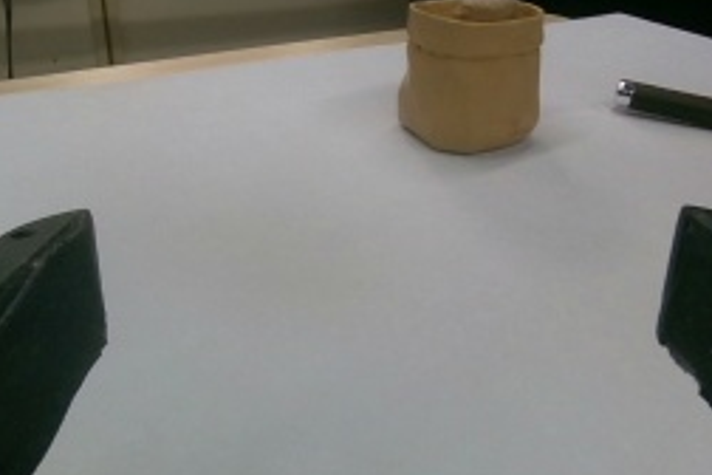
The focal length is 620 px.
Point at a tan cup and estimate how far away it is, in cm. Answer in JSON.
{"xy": [470, 83], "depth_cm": 33.6}
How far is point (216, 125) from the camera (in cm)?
38.3
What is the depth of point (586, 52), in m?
0.551
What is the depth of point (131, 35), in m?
1.526
